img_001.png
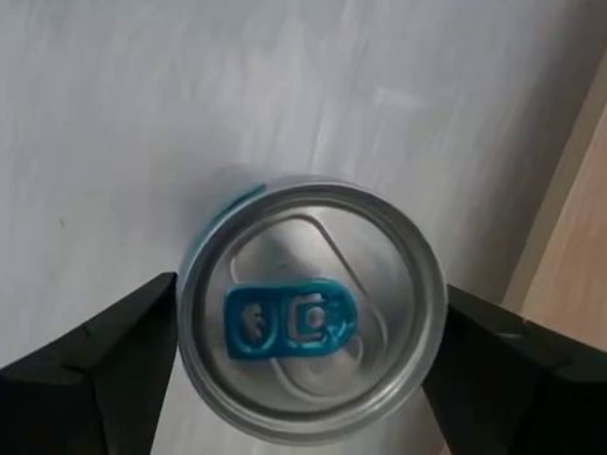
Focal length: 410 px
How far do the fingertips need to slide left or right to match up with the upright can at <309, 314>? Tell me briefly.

About 0.2 cm to the right, I think.

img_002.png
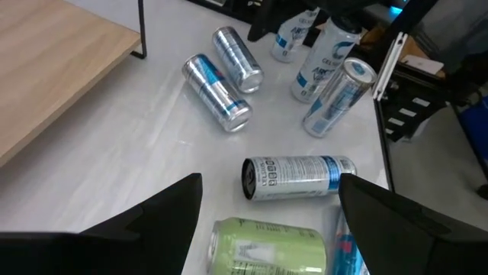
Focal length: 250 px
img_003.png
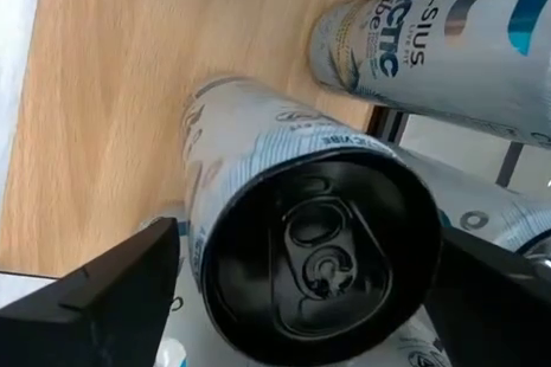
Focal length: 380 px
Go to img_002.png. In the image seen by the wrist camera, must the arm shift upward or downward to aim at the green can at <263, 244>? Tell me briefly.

Down, in the camera frame.

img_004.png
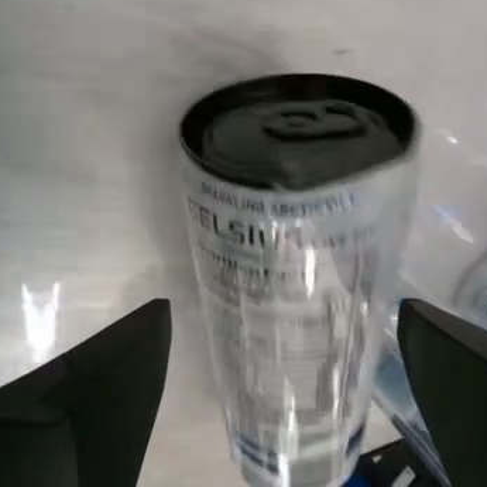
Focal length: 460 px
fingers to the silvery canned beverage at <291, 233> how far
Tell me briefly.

2.8 cm, roughly.

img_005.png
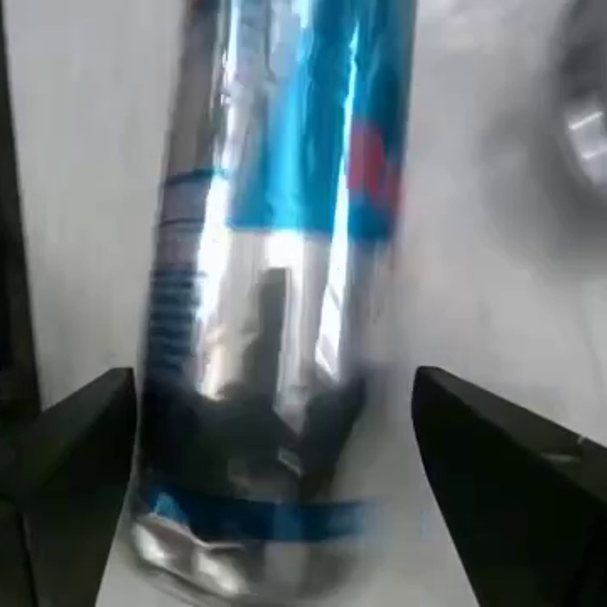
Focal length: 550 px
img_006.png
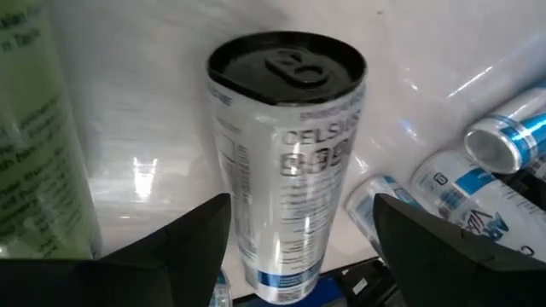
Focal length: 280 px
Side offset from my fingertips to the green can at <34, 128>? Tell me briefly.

5.8 cm to the left or so.

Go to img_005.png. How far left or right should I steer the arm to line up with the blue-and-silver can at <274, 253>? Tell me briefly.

0.3 cm to the left, roughly.

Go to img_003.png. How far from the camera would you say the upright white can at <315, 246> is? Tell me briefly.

The depth is 8.9 cm.

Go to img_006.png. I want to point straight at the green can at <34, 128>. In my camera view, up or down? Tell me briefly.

Direction: up.

